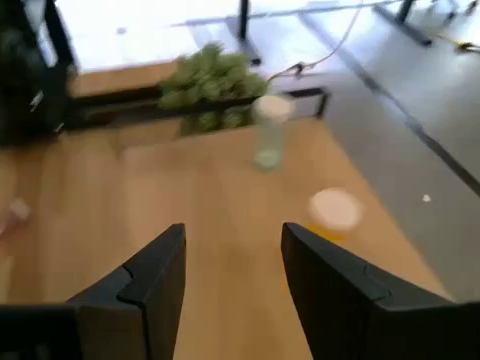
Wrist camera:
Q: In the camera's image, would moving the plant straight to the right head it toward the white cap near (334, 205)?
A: yes
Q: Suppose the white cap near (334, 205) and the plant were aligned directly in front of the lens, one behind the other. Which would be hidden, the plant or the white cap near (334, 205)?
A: the plant
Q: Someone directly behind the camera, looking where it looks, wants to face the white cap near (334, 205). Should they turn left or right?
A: right
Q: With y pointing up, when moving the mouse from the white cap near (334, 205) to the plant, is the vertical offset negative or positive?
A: positive
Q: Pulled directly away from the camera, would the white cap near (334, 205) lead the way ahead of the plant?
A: no
